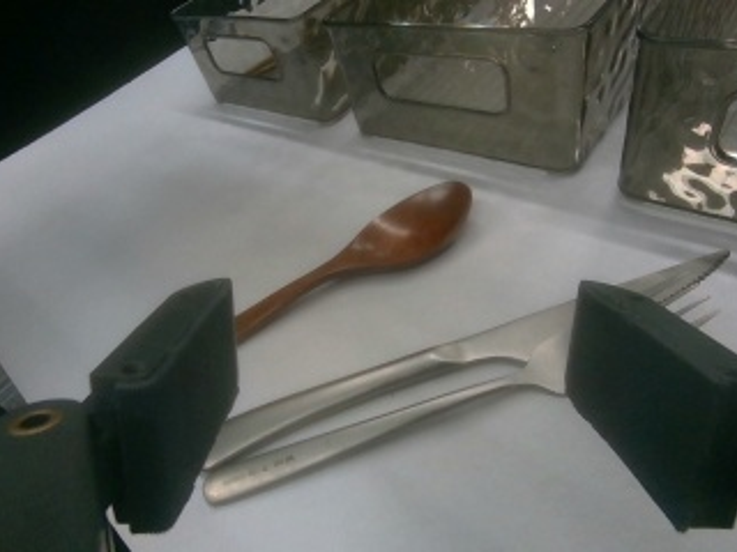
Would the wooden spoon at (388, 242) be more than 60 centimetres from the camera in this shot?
No
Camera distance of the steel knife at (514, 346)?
20.0 centimetres from the camera.
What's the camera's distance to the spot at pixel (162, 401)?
I'd estimate 6.8 centimetres.
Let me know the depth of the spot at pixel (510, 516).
The camera is 16.1 centimetres from the spot at pixel (510, 516).
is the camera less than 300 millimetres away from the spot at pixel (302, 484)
Yes
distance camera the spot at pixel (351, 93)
The depth is 31.8 centimetres.
